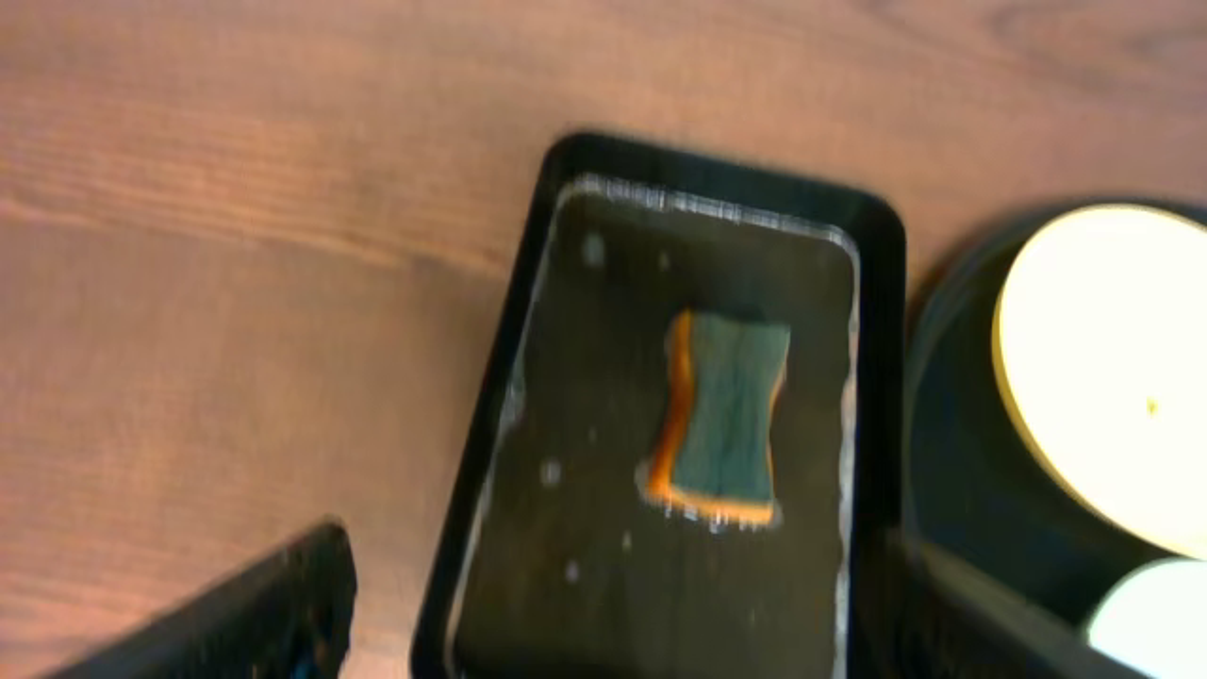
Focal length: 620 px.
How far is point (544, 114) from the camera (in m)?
0.357
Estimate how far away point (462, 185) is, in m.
0.337
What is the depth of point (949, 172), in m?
0.371
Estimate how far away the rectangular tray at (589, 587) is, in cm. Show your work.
True span ≈ 19.9 cm
Edges: (480, 401), (898, 473)
Apparent span = √((898 − 480)² + (473 − 401)²) = 424 px
Distance from the camera = focal length × true span / apparent span = 620 × 19.9 / 424 = 29.1 cm
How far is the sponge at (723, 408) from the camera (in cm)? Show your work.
True span ≈ 9.4 cm
Edges: (707, 519), (736, 321)
Apparent span = √((736 − 707)² + (519 − 321)²) = 200 px
Distance from the camera = focal length × true span / apparent span = 620 × 9.4 / 200 = 29.1 cm
